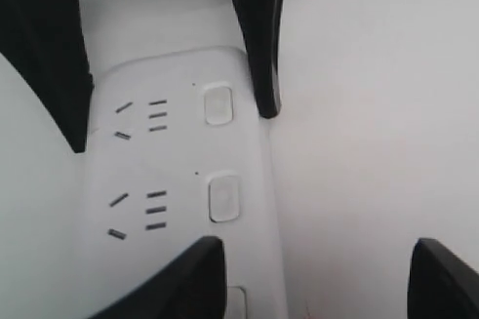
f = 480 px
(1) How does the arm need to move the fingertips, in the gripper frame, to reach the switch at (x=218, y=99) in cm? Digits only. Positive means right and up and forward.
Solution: [-3.9, 2.8, 9.5]
